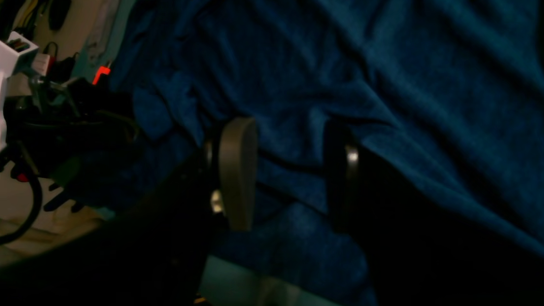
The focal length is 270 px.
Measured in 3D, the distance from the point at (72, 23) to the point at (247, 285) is 729 mm.
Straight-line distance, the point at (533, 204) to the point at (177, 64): 362 mm.
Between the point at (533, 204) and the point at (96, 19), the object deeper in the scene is the point at (96, 19).
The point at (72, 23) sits 632 mm from the camera.
